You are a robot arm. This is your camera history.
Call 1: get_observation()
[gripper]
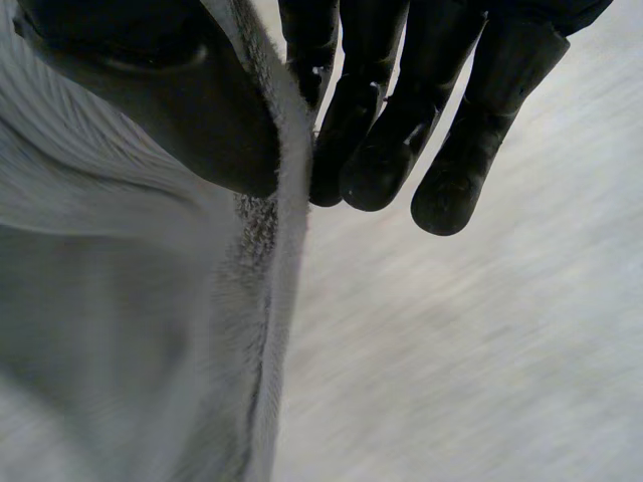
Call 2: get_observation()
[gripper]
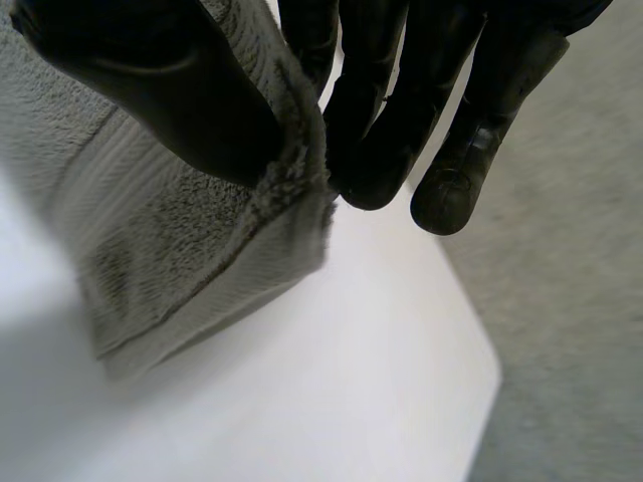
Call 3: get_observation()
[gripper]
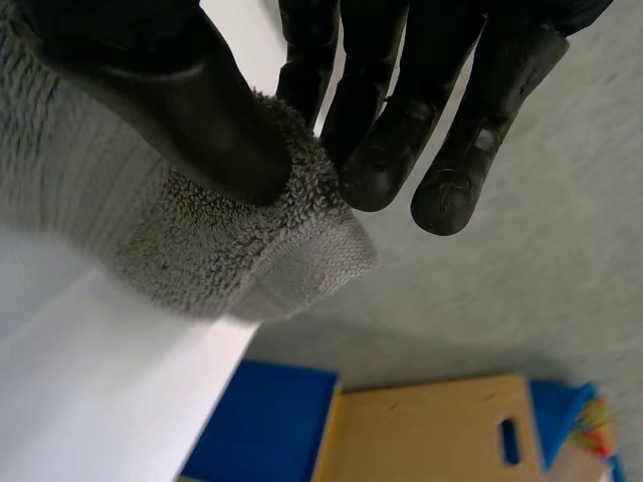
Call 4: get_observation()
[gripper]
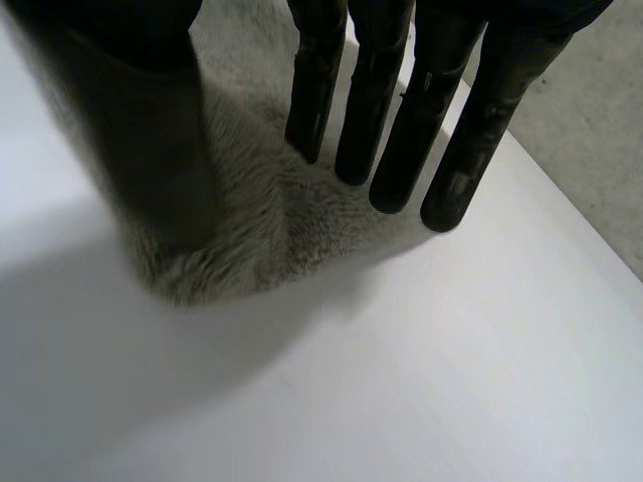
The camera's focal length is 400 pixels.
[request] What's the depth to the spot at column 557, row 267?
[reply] The depth is 37.6 cm.
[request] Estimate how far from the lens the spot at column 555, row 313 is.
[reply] Its depth is about 31.4 cm.
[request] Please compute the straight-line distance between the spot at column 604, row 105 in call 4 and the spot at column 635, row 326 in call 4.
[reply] My estimate is 30.5 cm.
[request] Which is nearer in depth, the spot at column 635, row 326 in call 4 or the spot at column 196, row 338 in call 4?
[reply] It looks like the spot at column 196, row 338 in call 4 is nearer.
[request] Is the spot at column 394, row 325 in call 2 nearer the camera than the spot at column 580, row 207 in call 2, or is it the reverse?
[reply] Closer: the spot at column 394, row 325 in call 2
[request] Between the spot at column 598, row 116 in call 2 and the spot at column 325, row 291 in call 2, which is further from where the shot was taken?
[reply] The spot at column 598, row 116 in call 2, it's more distant.
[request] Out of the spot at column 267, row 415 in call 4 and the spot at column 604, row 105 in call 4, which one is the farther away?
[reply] My answer is the spot at column 604, row 105 in call 4.
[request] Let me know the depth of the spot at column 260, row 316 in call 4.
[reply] 15.6 cm from the camera.
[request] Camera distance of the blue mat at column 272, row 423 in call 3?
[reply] The blue mat at column 272, row 423 in call 3 sits about 90.9 cm away.
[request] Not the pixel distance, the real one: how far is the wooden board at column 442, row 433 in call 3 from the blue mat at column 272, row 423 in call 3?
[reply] The distance is about 37.5 cm.
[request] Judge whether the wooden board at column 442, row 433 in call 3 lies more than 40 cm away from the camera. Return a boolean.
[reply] true
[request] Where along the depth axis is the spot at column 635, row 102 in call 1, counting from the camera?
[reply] The spot at column 635, row 102 in call 1 sits about 44.9 cm away.
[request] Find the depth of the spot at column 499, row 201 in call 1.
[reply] It's 48.1 cm away.
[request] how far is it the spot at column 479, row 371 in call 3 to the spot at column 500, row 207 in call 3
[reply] That's roughly 40.4 cm.
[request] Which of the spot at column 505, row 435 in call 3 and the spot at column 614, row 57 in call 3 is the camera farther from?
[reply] Farther: the spot at column 505, row 435 in call 3
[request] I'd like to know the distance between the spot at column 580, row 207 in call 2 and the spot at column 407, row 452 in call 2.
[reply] 41.7 cm or so.
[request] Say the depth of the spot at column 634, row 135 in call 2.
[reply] Looks like 50.8 cm.
